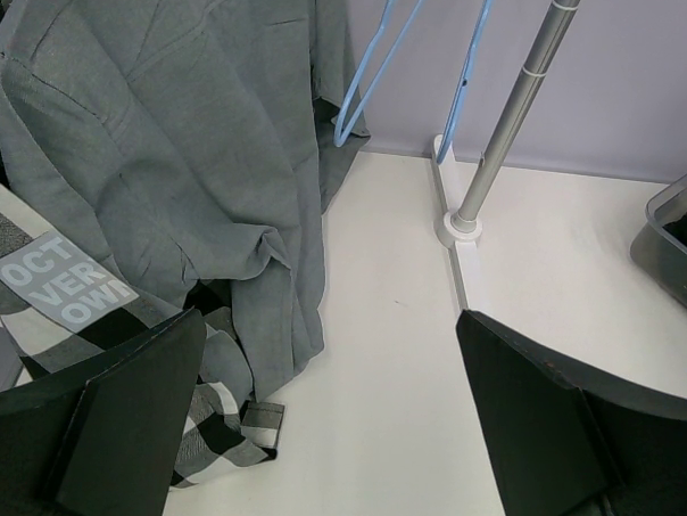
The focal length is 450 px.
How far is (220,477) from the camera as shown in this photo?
41.5 cm

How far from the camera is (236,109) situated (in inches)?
14.16

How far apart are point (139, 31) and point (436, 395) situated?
1.408 feet

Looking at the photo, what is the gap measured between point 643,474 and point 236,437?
14.39 inches

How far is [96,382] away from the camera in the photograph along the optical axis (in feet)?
0.278

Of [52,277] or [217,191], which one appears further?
[217,191]

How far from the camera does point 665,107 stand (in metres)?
0.664

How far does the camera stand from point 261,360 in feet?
1.397

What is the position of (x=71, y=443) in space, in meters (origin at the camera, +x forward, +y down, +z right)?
(0.074, 0.032, -0.047)

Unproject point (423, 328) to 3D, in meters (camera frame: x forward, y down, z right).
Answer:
(0.536, 0.085, 0.097)

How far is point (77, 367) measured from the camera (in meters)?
0.094

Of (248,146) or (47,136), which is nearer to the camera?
(47,136)

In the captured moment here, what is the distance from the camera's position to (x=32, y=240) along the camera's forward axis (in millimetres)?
251

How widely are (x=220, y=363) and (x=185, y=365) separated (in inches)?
10.85

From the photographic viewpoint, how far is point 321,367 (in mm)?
493

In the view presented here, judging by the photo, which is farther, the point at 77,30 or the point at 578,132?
the point at 578,132

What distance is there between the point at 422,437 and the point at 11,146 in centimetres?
42.3

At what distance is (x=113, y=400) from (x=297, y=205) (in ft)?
1.232

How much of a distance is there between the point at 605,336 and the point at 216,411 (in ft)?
1.569

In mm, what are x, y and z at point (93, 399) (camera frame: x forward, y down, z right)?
(81, 26, -46)

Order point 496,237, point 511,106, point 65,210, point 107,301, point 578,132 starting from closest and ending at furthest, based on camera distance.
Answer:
point 65,210
point 107,301
point 511,106
point 496,237
point 578,132

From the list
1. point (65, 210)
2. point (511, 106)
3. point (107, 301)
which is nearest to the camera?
point (65, 210)

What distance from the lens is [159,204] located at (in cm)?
33.0
